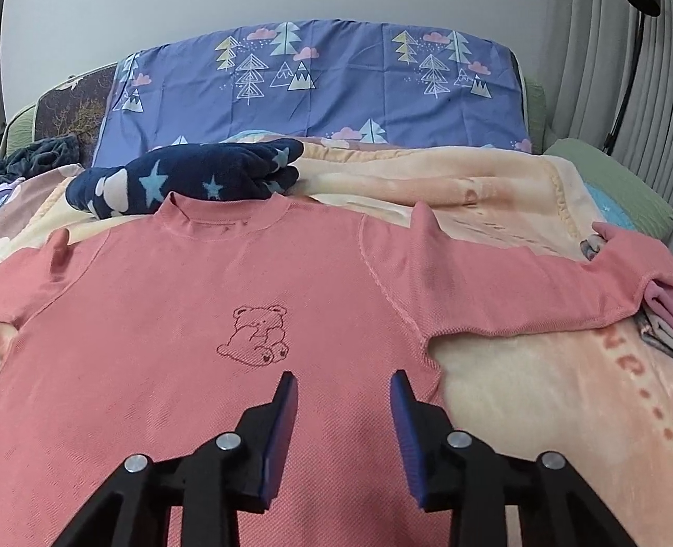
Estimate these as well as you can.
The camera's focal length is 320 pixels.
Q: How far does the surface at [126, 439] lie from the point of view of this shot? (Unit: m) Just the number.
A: 0.15
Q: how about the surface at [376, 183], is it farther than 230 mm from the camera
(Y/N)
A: Y.
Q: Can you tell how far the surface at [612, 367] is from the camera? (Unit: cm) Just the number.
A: 17
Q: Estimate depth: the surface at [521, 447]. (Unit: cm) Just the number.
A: 14
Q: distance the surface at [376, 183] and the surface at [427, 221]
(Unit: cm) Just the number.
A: 23
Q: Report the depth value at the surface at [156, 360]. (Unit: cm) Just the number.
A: 20
